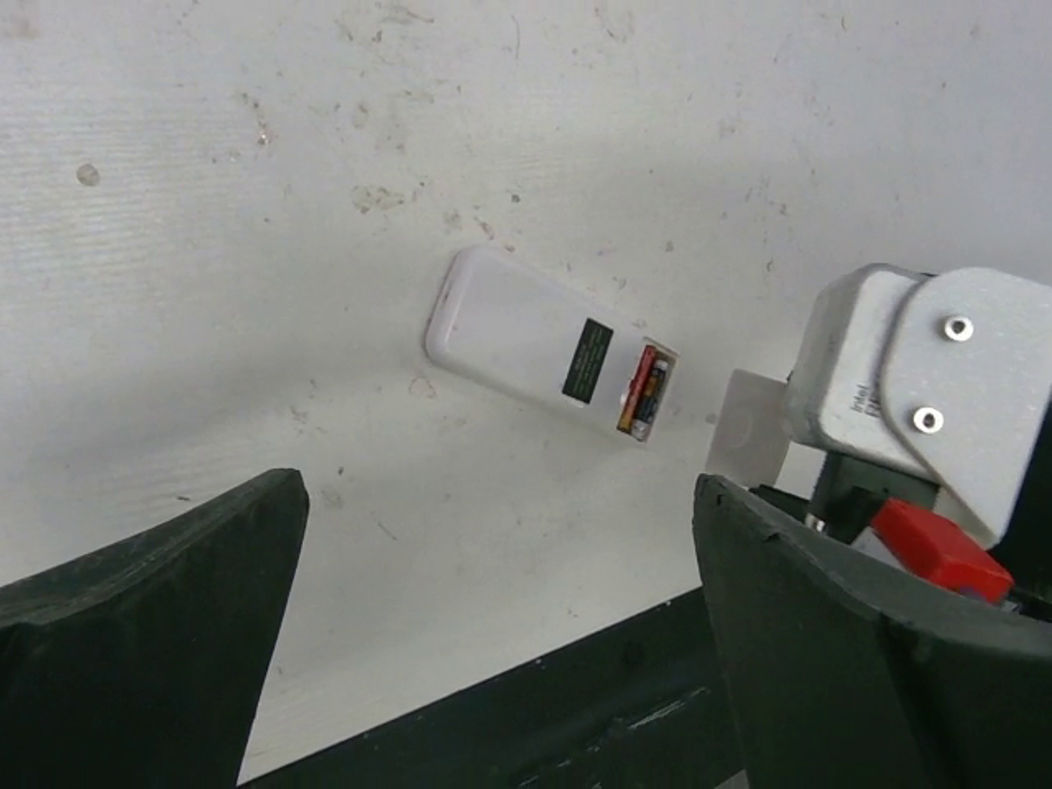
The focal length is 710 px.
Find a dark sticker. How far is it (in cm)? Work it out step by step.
Pixel: (595, 336)
Edge pixels: (575, 398), (600, 325)
Span in the image = √((600 - 575)² + (398 - 325)²) = 77 px
Actual span ≈ 3.6 cm
Distance from the camera = focal length × actual span / span in the image = 710 × 3.6 / 77 = 33.2 cm
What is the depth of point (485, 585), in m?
0.337
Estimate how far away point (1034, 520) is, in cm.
19.0
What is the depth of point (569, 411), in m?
0.331
